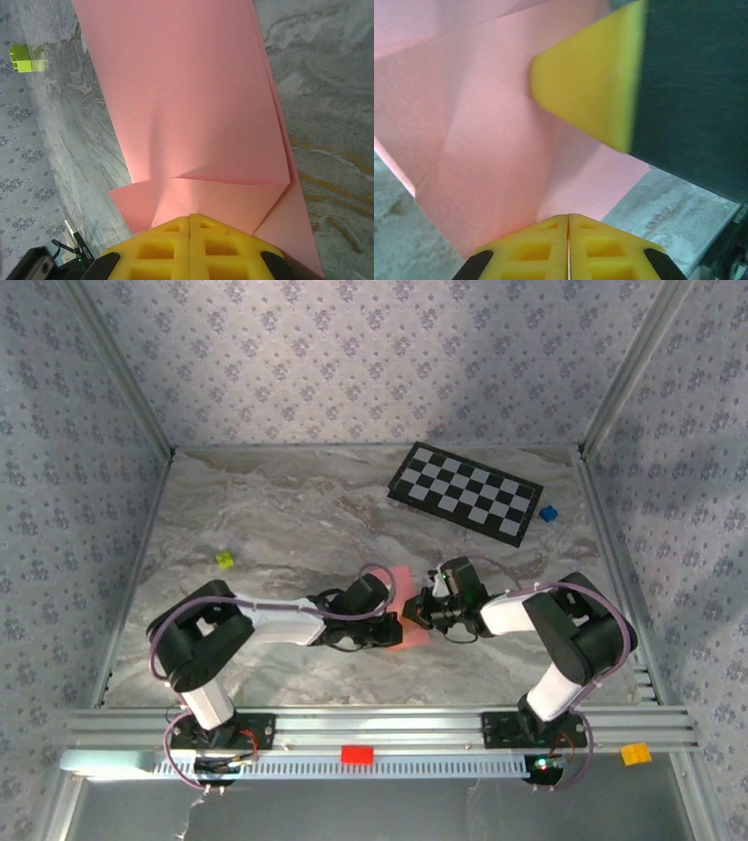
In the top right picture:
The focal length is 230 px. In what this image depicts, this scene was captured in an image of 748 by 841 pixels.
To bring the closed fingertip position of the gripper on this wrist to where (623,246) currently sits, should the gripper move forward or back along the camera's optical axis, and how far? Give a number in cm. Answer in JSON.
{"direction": "back", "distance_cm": 2.7}

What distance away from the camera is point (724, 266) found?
26.1cm

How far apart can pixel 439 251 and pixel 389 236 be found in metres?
0.015

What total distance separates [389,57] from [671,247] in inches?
8.32

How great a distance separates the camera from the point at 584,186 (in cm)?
10.9

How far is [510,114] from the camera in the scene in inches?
3.13

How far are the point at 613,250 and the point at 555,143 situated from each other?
0.044m

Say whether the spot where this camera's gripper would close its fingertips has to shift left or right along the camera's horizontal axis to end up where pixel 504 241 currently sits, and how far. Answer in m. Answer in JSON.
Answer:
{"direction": "left", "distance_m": 0.019}

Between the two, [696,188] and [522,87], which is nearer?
[522,87]

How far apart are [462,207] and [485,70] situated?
45mm

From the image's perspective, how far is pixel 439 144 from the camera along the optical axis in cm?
6.8

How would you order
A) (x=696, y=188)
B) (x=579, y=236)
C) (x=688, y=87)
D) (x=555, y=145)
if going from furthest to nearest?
(x=696, y=188) → (x=555, y=145) → (x=579, y=236) → (x=688, y=87)

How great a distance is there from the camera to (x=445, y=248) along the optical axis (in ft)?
0.244

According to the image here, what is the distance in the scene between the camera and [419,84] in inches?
2.44

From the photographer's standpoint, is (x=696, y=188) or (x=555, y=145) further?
(x=696, y=188)

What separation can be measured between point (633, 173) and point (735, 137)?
8.3 cm

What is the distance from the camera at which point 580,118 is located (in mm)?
62

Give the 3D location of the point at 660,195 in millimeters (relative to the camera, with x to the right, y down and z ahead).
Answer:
(66, 37, 155)

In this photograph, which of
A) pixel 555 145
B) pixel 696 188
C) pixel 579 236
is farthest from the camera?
pixel 696 188

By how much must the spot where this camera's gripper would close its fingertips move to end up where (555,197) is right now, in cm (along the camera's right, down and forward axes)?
(-0.5, -1.0, 0.6)

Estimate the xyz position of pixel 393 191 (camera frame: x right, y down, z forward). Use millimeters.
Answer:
(-47, 14, 63)

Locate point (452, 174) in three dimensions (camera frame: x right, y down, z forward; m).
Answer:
(-0.035, 0.011, 0.071)

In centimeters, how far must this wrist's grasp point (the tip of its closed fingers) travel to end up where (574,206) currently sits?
1.5

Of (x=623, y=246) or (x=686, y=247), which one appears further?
(x=686, y=247)

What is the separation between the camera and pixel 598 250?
0.072 metres

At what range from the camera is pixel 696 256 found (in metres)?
0.226

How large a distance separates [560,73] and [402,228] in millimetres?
64
